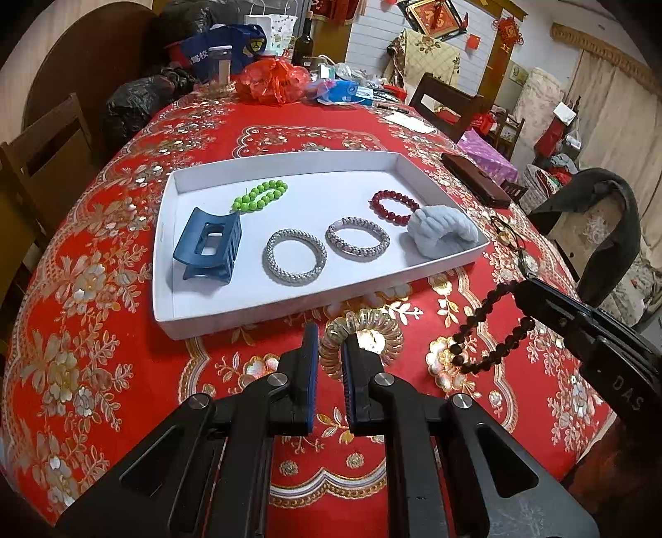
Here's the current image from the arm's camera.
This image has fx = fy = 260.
Going straight from the white tray at pixel column 290, row 155 to the point at column 489, row 348 covers 32.4 cm.
The range from the camera to the pale blue scrunchie at pixel column 442, row 232 is 23.4 cm.
Of the white tray at pixel column 290, row 155 and the point at column 321, row 117, the camera is closer to the white tray at pixel column 290, row 155.
The image puts the point at column 365, row 451 at a depth of 14.1 cm.
